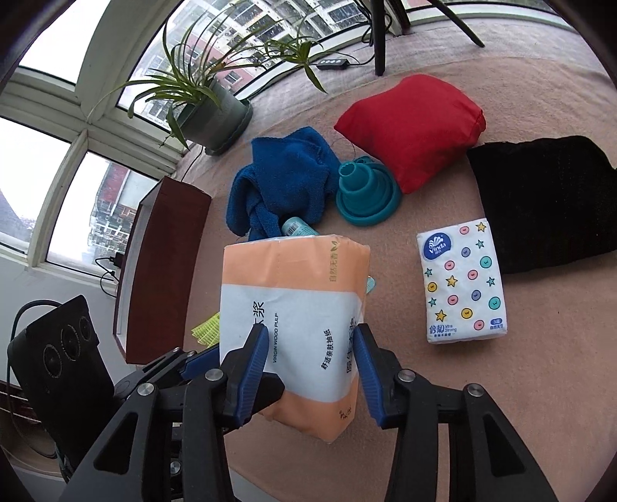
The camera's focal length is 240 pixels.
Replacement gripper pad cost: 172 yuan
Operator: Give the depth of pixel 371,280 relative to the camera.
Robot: Relative to the camera, pixel 371,280 sits at a depth of 0.191 m.
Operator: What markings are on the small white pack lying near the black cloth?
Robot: It is printed with colourful stars and round shapes, along with a blue logo.
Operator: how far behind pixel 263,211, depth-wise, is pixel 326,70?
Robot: How much farther pixel 326,70 is than pixel 263,211 from the camera: 0.094 m.
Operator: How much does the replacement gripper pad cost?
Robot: The replacement gripper pad costs 172 yuan.
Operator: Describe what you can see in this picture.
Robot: Your gripper is around an orange-and-white pack on a brownish surface, with a small patterned pack, blue, red and black fabric items, a teal object and a potted plant by the windows.
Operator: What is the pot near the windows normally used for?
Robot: It is normally used for holding soil and growing a plant.
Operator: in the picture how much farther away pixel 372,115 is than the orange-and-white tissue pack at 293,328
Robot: Compared with the orange-and-white tissue pack at 293,328, pixel 372,115 is farther from the lens by 0.049 m.
